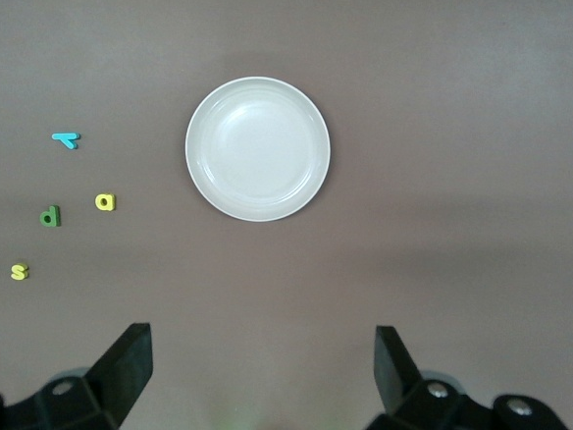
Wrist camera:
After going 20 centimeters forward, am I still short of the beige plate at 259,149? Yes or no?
Yes
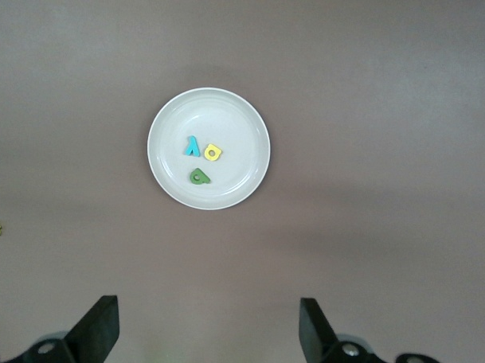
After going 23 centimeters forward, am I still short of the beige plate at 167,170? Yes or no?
Yes
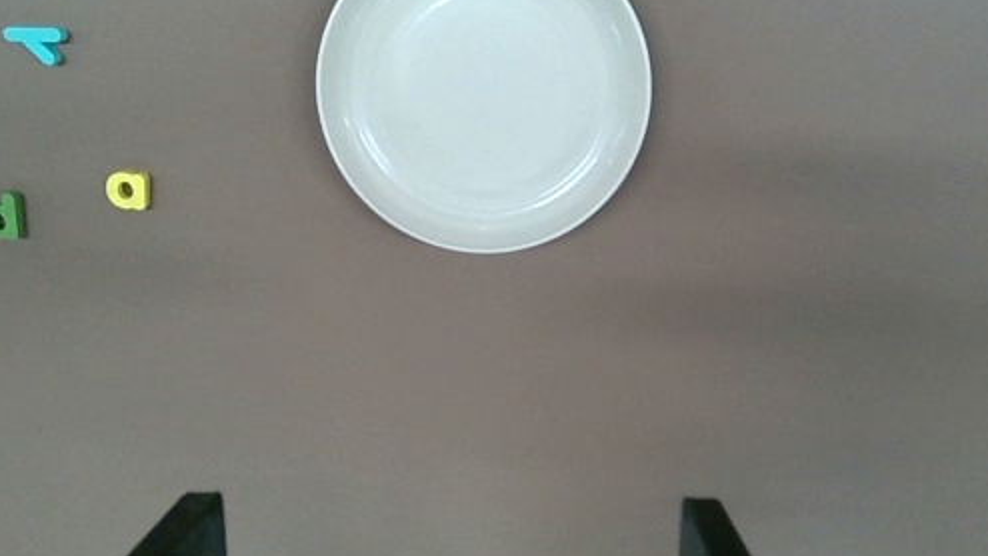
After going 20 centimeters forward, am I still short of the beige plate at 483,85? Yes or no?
Yes
